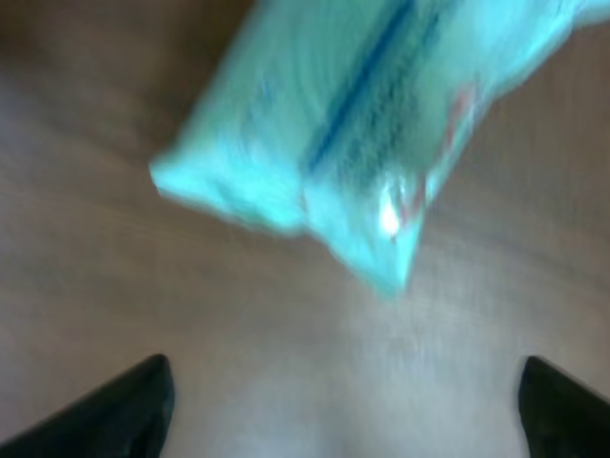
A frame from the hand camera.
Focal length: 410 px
- Out of pixel (214, 350) and pixel (50, 61), which one is the farther away?
= pixel (214, 350)
- What is the distance between the camera and pixel (136, 140) (centimeters)? Roughly is fine. Leave out the unit.
= 13
- For this image, determine the depth of pixel (468, 311). Give it in centimeters. Roughly is fine. Leave out the unit.
= 18
- How much distance separates the camera from pixel (544, 150) (centimeters)? Roughly is fine. Leave out the unit.
= 14
- depth of pixel (594, 22)
Give it in centimeters. Roughly is fine. Leave out the unit.
= 12
